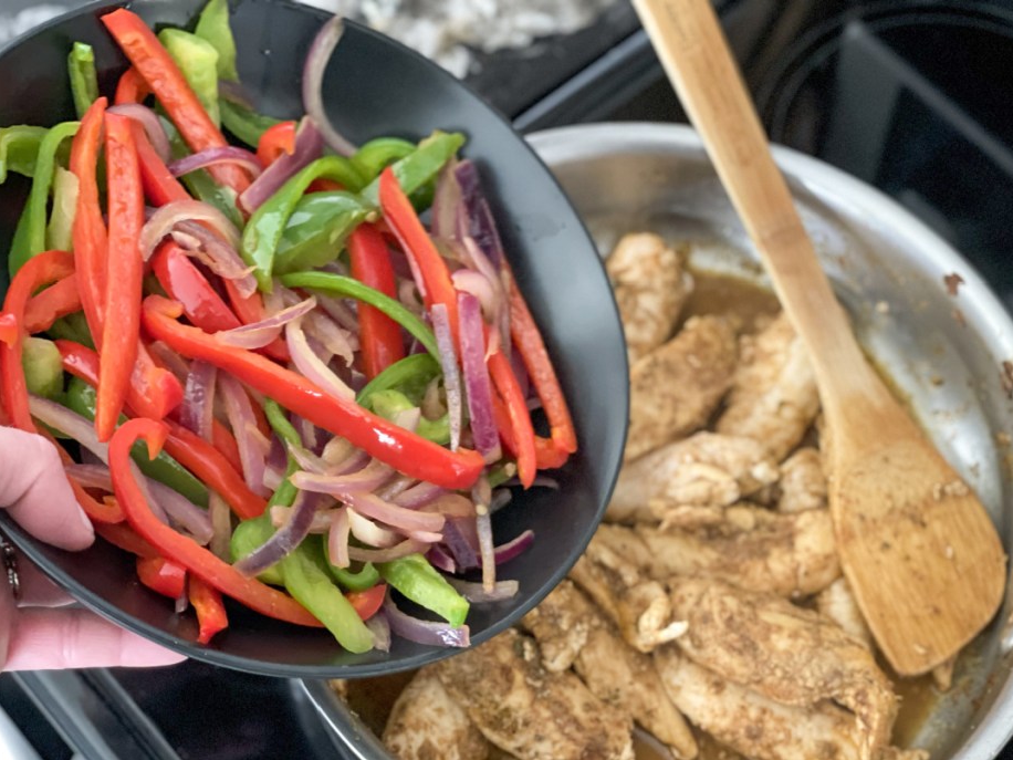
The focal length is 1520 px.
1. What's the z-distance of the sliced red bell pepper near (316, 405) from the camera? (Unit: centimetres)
46.0 cm.
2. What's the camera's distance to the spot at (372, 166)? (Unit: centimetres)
Maybe 51.7 cm.
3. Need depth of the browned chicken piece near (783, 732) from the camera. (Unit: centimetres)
About 54.9 cm from the camera.
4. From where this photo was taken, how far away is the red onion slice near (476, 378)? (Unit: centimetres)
48.2 cm from the camera.
